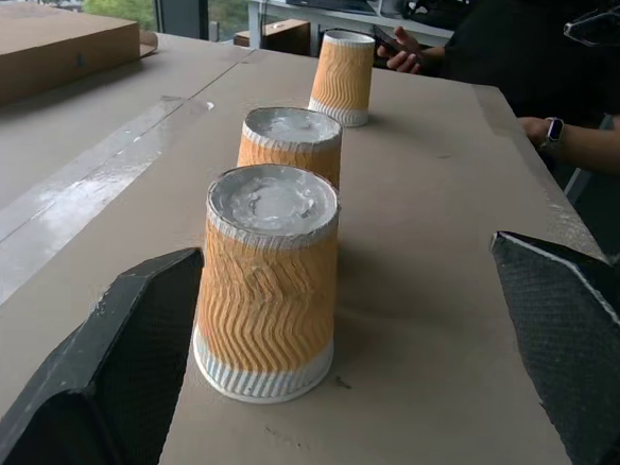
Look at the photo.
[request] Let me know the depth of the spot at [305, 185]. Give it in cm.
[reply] 17.8 centimeters
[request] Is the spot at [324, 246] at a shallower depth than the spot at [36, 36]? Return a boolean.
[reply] true
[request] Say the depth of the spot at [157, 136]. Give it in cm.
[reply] 38.4 centimeters
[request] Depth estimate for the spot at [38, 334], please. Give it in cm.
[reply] 19.8 centimeters
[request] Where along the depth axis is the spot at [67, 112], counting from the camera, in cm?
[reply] 41.0 centimeters
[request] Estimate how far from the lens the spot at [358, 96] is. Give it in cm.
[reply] 44.0 centimeters
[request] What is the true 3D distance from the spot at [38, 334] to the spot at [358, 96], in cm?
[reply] 35.7 centimeters
